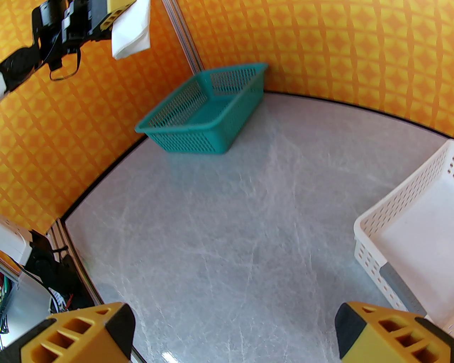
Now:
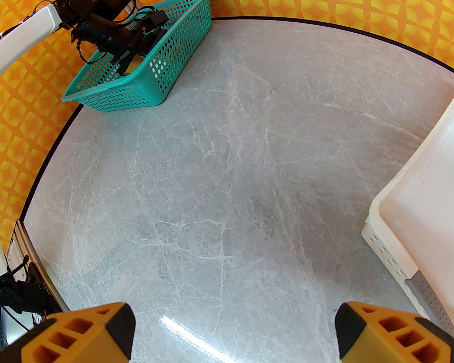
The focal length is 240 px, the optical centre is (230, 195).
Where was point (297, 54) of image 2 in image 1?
[324, 130]
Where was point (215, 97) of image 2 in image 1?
[259, 156]
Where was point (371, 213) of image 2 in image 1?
[355, 226]
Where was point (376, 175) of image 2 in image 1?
hidden
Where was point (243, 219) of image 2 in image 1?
[270, 241]
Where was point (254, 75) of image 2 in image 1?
[290, 143]
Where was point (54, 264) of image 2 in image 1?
[95, 259]
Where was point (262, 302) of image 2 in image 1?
[276, 298]
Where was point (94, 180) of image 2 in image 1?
[151, 201]
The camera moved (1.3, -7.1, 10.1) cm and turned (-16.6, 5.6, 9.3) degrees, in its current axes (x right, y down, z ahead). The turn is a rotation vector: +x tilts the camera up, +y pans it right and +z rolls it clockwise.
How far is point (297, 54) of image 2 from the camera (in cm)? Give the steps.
Match in image 1: (324, 130)
Lens distortion: too large to triangulate
Depth ≈ 34.5 cm
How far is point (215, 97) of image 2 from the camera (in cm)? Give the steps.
Match in image 1: (259, 156)
Lens distortion: too large to triangulate
Depth ≈ 35.4 cm
